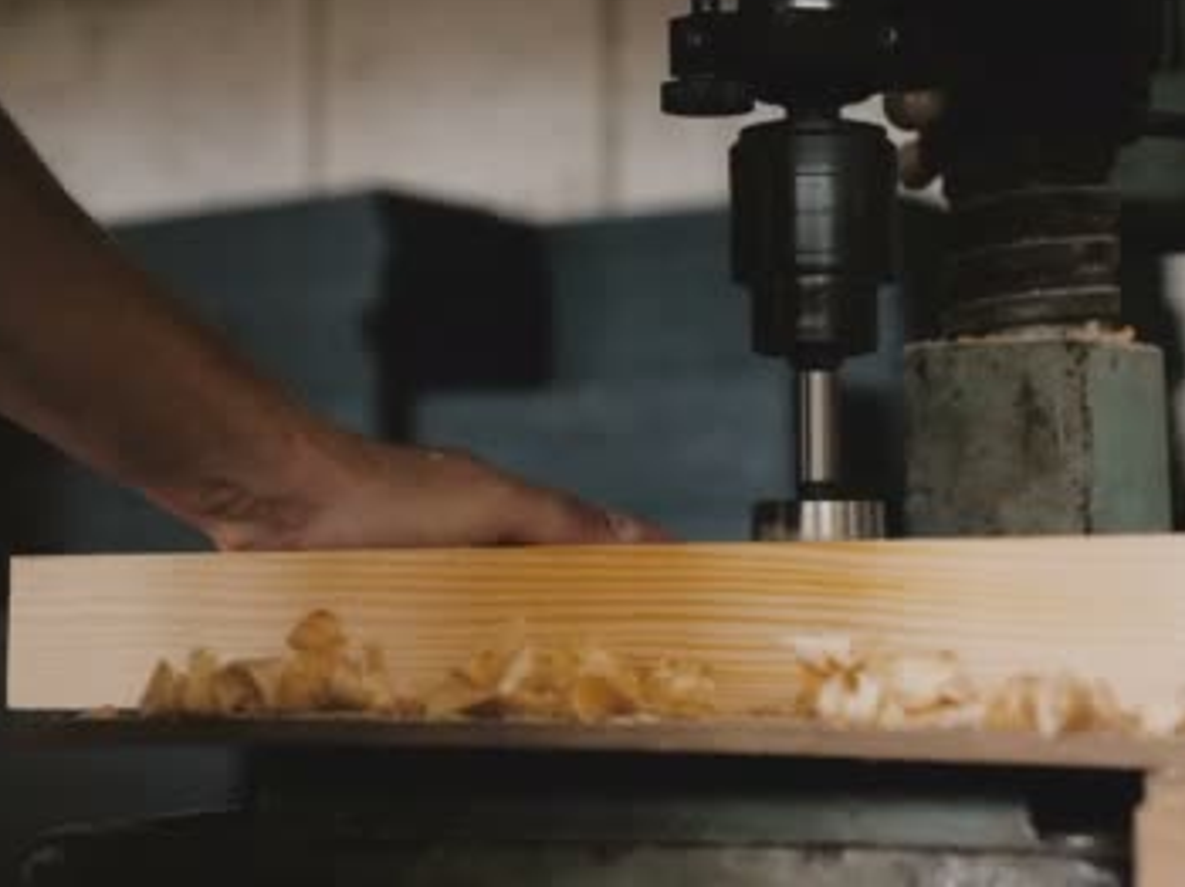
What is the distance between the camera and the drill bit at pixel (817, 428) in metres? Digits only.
1.68
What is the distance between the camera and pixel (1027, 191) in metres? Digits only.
1.77
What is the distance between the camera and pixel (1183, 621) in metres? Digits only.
1.55
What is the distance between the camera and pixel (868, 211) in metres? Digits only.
1.60
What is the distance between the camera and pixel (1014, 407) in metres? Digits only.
1.72
